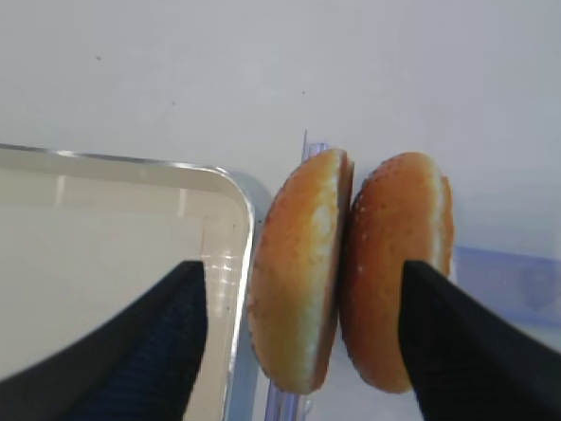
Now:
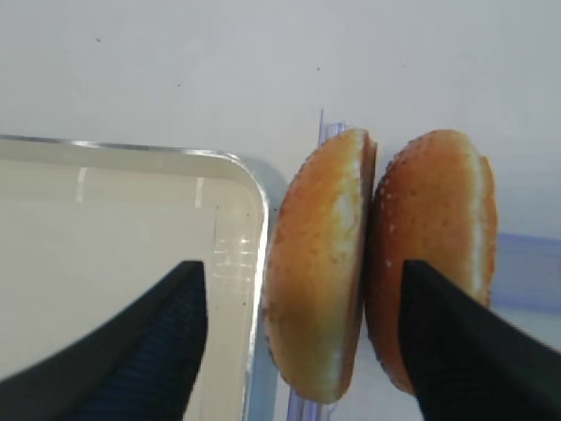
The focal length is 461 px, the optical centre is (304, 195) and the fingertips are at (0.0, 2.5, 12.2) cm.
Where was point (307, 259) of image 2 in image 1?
[288, 260]
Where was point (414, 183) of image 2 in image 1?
[384, 198]
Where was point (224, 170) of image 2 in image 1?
[212, 183]
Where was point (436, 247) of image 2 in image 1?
[401, 254]
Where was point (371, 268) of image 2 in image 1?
[345, 273]
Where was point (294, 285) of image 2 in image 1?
[276, 284]
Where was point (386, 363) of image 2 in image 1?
[356, 360]
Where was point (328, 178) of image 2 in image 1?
[309, 191]
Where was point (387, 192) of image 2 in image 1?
[361, 206]
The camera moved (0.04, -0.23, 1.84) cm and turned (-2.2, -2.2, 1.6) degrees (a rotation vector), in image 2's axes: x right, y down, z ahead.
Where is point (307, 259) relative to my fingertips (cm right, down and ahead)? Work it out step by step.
In image 1: (288, 260)
Lens distortion: small
With the camera's turn undone = (288, 260) rotated by (2.2, 2.2, -1.6) degrees = (307, 242)
Shift in y = 242 - 259 = -17 px
Pixels from centre = 242 - 195 = 47 px
Depth = (focal length * move down - pixels from centre * move ahead) / shift = (461 * (-0.23) - 47 * 1.84) / (-17) = (-106.03 - 86.48) / (-17) = -192.51 / (-17) = 11.3 cm
Right of the camera = (x - centre x) * depth / focal length = (307 - 304) * 11.3 / 461 = 0.1 cm
Down from the camera = (y - centre y) * depth / focal length = (259 - 195) * 11.3 / 461 = 1.6 cm
From the fingertips = (right, down, depth) - fingertips = (0.1, 1.6, 11.3) - (0.0, 2.5, 12.2) = (0.1, -0.9, -0.9) cm
Is that point where the fingertips would close? maybe
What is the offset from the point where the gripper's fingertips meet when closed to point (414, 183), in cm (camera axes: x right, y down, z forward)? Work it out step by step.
In image 1: (384, 198)
Lens distortion: small
With the camera's turn undone = (384, 198) rotated by (2.2, 2.2, -1.6) degrees = (402, 178)
Shift in x = 402 - 414 = -12 px
Pixels from centre = 402 - 304 = 98 px
Depth = (focal length * move right - pixels from centre * move ahead) / shift = (461 * 0.04 - 98 * 1.84) / (-12) = (18.44 - 180.32) / (-12) = -161.88 / (-12) = 13.5 cm
Right of the camera = (x - centre x) * depth / focal length = (414 - 304) * 13.5 / 461 = 3.2 cm
Down from the camera = (y - centre y) * depth / focal length = (183 - 195) * 13.5 / 461 = -0.4 cm
From the fingertips = (right, down, depth) - fingertips = (3.2, -0.4, 13.5) - (0.0, 2.5, 12.2) = (3.2, -2.9, 1.3) cm
Is that point where the fingertips would close? no
